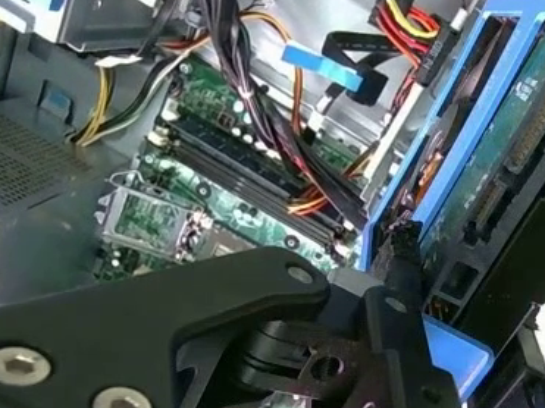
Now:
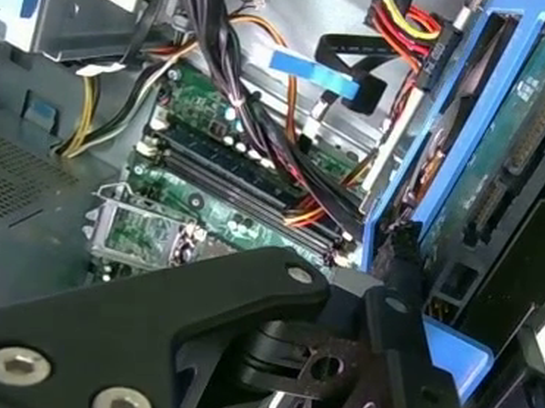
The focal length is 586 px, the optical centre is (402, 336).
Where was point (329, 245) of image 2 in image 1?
[330, 235]
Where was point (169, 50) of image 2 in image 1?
[182, 45]
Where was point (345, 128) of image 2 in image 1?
[348, 122]
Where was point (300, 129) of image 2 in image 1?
[305, 123]
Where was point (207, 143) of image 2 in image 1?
[216, 133]
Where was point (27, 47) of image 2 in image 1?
[53, 38]
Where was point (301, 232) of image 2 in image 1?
[303, 221]
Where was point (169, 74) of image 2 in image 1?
[181, 67]
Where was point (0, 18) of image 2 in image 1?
[30, 10]
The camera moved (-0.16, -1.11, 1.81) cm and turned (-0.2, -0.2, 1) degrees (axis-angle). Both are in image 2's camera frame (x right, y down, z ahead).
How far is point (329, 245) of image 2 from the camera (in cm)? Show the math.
Same point in image 1: (330, 235)
Lens distortion: small
Corrected for the turn = (330, 235) rotated by (0.2, 0.2, -1) degrees = (330, 234)
Disparity in y = 234 - 245 = -11 px
Pixels from centre = 234 - 336 = -102 px
Depth = (focal length × move down - pixels from centre × move ahead) / disparity = (586 × (-1.11) - (-102) × 1.81) / (-11) = (-650.46 - (-184.62)) / (-11) = -465.84 / (-11) = 42.3 cm
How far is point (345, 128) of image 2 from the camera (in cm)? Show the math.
Same point in image 1: (348, 122)
Lens distortion: small
Corrected for the turn = (348, 122) rotated by (0.2, 0.2, -1) degrees = (346, 121)
Disparity in y = 121 - 128 = -7 px, too small to triangulate
Depth by eye ≈ 39.7 cm
